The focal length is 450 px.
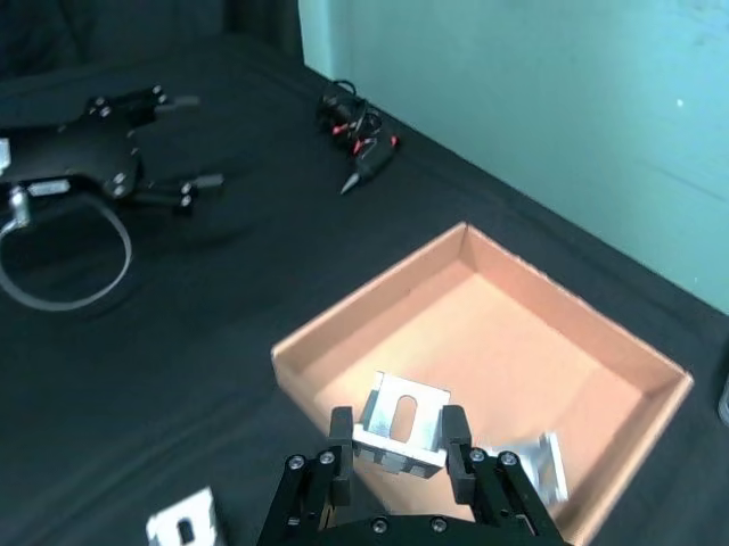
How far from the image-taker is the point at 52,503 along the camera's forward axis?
0.263 m

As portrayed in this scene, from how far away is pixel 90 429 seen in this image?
29.2 cm

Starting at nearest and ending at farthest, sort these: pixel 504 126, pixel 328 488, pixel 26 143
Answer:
pixel 328 488 < pixel 26 143 < pixel 504 126

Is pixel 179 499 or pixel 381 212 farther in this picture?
pixel 381 212

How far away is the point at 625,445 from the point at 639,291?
168mm

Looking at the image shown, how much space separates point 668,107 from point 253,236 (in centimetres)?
56.3

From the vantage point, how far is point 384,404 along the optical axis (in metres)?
0.166

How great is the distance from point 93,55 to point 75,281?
56.4 cm

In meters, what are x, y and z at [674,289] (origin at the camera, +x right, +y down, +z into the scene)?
(0.286, 0.014, 0.408)

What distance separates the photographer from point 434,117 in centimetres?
91.6

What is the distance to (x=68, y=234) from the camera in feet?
1.339

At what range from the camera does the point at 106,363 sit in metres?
0.325

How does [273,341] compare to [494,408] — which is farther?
[273,341]

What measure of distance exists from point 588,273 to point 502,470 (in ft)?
1.084

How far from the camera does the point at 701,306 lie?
0.395 metres

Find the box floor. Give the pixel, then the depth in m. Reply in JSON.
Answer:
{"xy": [500, 330], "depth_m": 0.365}

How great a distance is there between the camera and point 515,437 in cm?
30.4

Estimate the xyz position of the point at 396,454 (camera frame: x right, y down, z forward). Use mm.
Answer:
(11, 61, 151)
